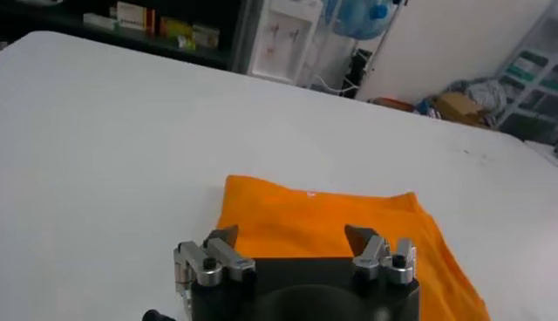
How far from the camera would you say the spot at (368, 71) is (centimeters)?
Roughly 169.0 cm.
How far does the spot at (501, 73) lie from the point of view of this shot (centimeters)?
Roughly 227.1 cm.
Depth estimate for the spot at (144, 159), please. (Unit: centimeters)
Roughly 32.4 cm.
